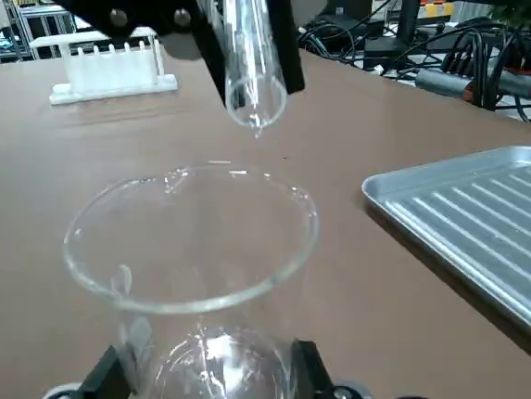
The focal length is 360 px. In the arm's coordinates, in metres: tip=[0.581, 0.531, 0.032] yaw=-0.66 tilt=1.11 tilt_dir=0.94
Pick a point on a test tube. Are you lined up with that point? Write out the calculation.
Test tube: pixel (256, 90)
Going straight down, the gripper lands at: (220, 382)
Error right in the image ≈ 0.022 m
Error up in the image ≈ 0.053 m
Image right, in the arm's axes = (cos(yaw), sin(yaw)) = (cos(-0.66), sin(-0.66)) = (0.790, -0.613)
Image up, in the arm's axes = (-sin(yaw), cos(yaw)) = (0.613, 0.790)
Move = error right × image right + error up × image up = 0.022 × (0.790, -0.613) + 0.053 × (0.613, 0.790) = (0.050, 0.028) m
Goal = tip + move = (0.581, 0.531) + (0.050, 0.028) = (0.631, 0.559) m
Distance to move = √(0.050² + 0.028²) = 0.057 m
Lined up (within 0.02 m)? 0.057 ≥ 0.02, so no
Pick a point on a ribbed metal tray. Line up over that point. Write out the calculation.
Ribbed metal tray: pixel (466, 204)
Going straight down, the gripper lands at: (220, 382)
Error right in the image ≈ 0.191 m
Error up in the image ≈ 0.144 m
Image right, in the arm's axes = (cos(yaw), sin(yaw)) = (cos(-0.66), sin(-0.66)) = (0.790, -0.613)
Image up, in the arm's axes = (-sin(yaw), cos(yaw)) = (0.613, 0.790)
Move = error right × image right + error up × image up = 0.191 × (0.790, -0.613) + 0.144 × (0.613, 0.790) = (0.239, -0.003) m
Goal = tip + move = (0.581, 0.531) + (0.239, -0.003) = (0.820, 0.528) m
Distance to move = √(0.239² + (-0.003)²) = 0.239 m
Lined up before moving (within 0.02 m)? 0.239 ≥ 0.02, so no
